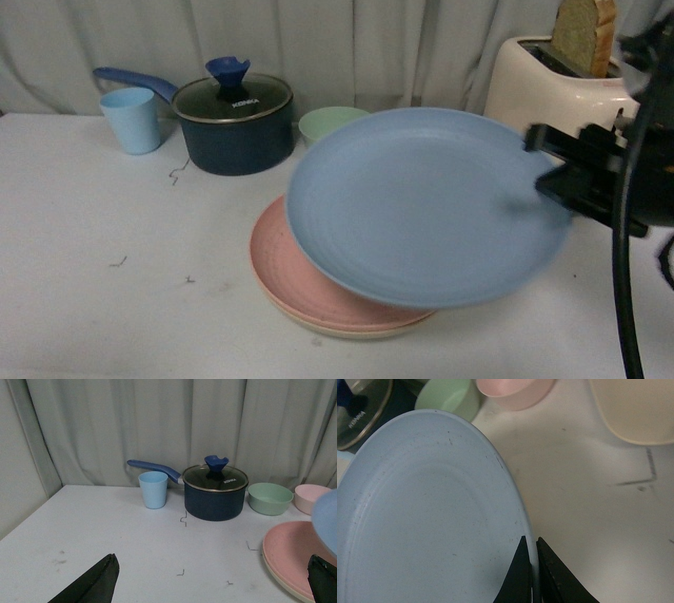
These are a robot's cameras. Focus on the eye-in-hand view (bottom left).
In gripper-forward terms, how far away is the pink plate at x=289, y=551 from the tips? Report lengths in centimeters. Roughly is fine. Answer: Roughly 29 cm.
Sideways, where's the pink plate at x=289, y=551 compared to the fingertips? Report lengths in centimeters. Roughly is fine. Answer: Maybe 20 cm right.
